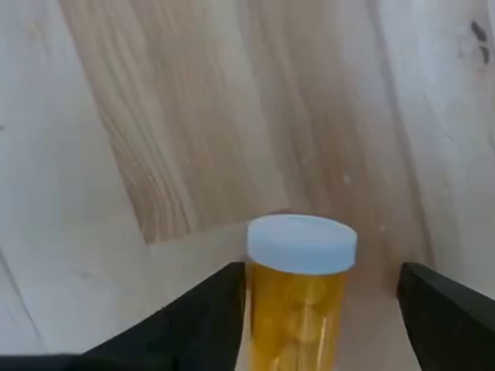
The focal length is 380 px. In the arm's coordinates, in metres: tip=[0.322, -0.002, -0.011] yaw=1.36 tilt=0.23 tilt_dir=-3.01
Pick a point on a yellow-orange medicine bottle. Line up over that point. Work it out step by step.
Yellow-orange medicine bottle: pixel (300, 245)
Spot straight below the gripper: (327, 276)
Error right in the image: about -0.008 m
Error up in the image: about 0.012 m
Image right, in the arm's axes = (cos(yaw), sin(yaw)) = (cos(1.36), sin(1.36)) = (0.209, 0.978)
Image up, in the arm's axes = (-sin(yaw), cos(yaw)) = (-0.978, 0.209)
Move = error right * image right + error up * image up = -0.008 * (0.209, 0.978) + 0.012 * (-0.978, 0.209) = (-0.013, -0.005) m
New position = tip + move = (0.322, -0.002) + (-0.013, -0.005) = (0.309, -0.007) m
Distance to move = sqrt((-0.013)^2 + (-0.005)^2) = 0.014 m
Lined up to begin with (within 0.02 m)? 0.014 < 0.02, so yes
